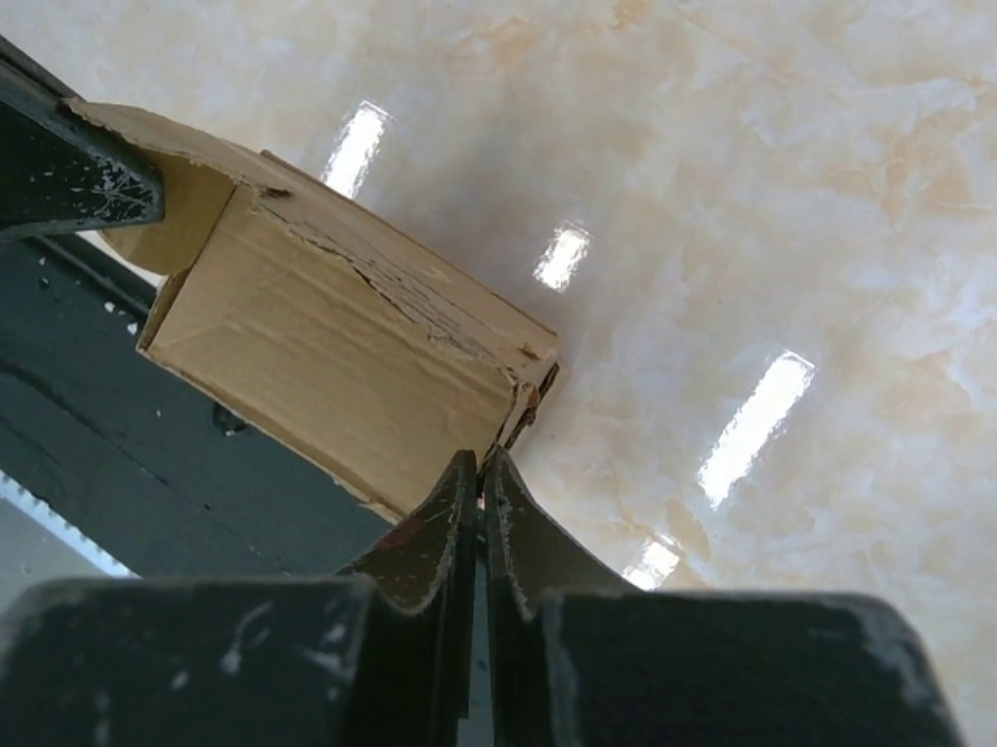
Question: Robot, how far are your fingertips from the box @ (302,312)?
Answer: Around 3 inches

